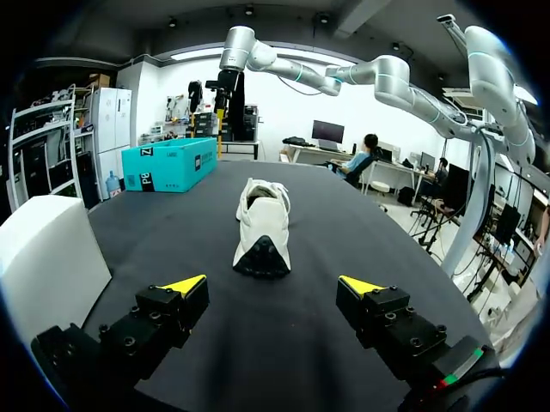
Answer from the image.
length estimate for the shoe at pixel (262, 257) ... 6.1 inches
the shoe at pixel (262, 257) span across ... 2.7 inches
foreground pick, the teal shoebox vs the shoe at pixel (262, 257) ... the shoe
